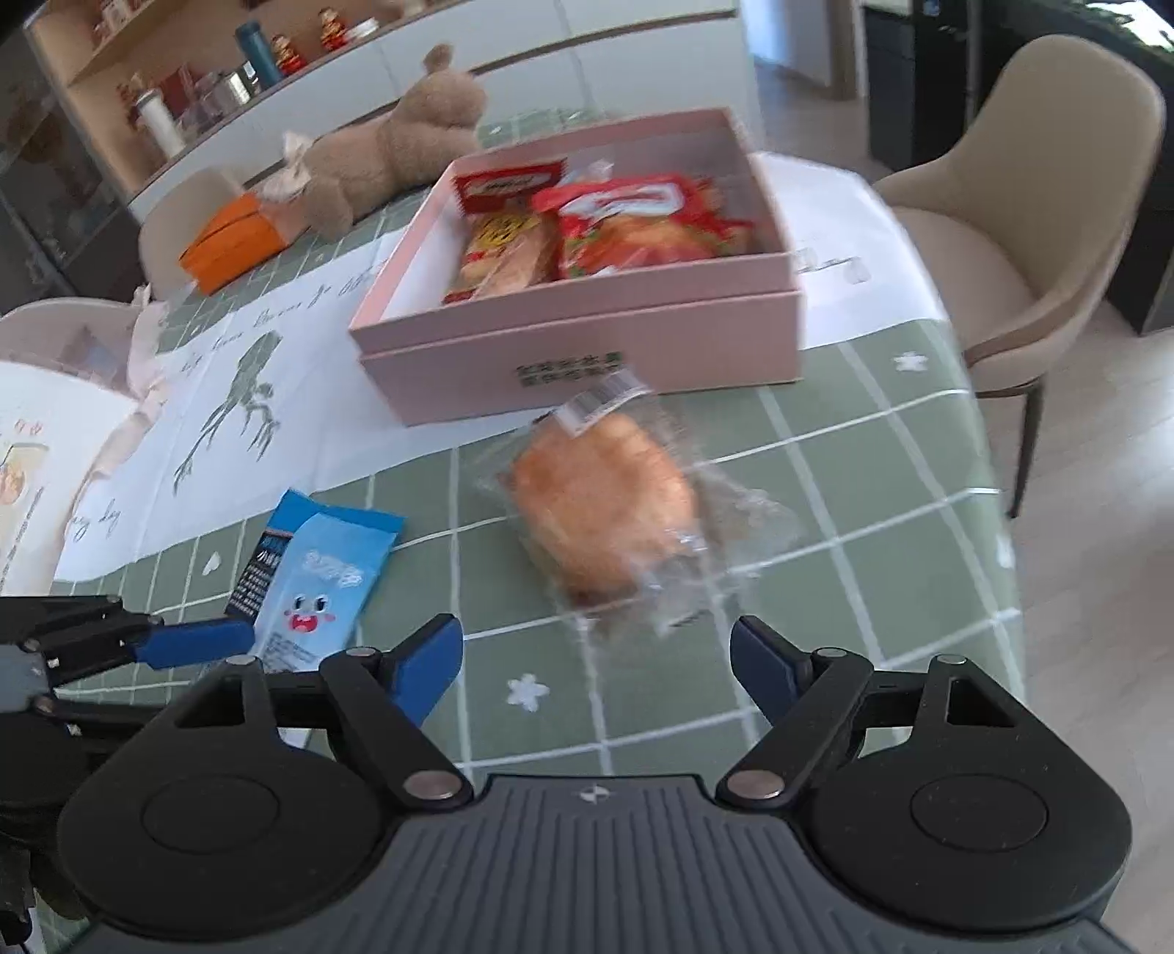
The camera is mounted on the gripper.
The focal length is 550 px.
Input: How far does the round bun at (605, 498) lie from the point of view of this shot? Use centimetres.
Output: Roughly 18.3 cm.
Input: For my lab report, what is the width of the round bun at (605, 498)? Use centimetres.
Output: 5.3 cm, roughly.
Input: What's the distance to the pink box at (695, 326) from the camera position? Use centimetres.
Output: I'd estimate 20.8 cm.
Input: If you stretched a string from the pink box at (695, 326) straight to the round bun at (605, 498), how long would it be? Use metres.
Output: Roughly 0.081 m in a straight line.
